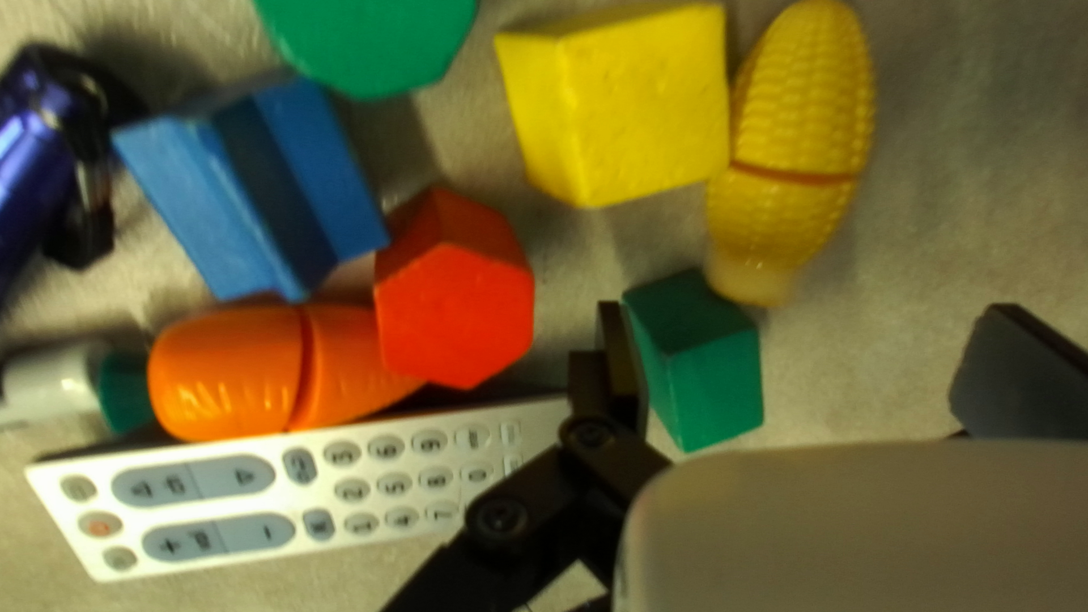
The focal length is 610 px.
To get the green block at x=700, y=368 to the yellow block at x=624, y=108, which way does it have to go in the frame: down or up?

up

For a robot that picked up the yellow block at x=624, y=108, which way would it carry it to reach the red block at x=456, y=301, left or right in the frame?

left

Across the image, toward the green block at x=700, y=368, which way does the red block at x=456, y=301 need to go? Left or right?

right

